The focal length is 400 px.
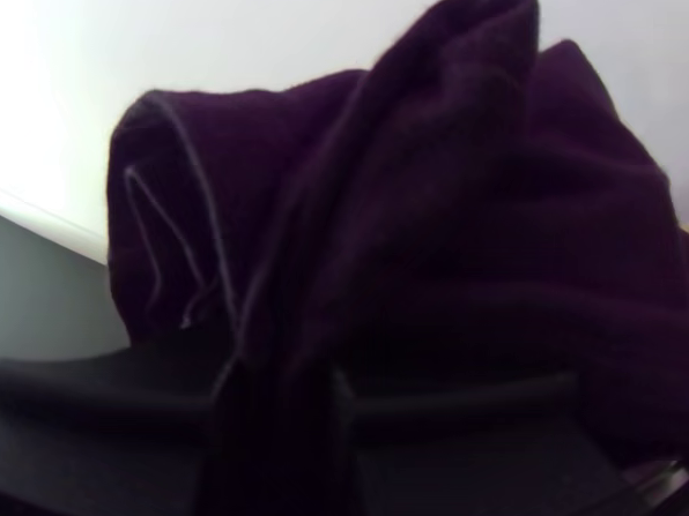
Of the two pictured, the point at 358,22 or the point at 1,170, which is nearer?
the point at 358,22

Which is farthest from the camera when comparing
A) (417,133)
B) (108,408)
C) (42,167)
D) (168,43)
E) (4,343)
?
(4,343)

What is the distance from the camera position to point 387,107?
0.08m

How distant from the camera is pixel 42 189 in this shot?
0.88 metres

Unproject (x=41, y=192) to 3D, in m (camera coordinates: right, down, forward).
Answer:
(-0.877, -0.170, 0.899)

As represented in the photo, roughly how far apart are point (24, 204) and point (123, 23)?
45.69 inches

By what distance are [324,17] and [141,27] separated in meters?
0.21

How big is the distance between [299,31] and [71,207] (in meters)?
1.00

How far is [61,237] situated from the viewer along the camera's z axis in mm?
1379

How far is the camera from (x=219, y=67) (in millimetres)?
388

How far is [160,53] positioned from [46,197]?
2.877ft

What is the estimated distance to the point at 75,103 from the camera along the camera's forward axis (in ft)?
1.59

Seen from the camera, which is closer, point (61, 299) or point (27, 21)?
point (27, 21)

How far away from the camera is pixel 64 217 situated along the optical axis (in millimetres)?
1093

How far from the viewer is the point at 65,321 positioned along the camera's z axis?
5.109 ft

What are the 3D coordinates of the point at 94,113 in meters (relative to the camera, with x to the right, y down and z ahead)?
(-0.390, -0.221, 0.503)

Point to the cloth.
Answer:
(469, 209)

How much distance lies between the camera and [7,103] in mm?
503
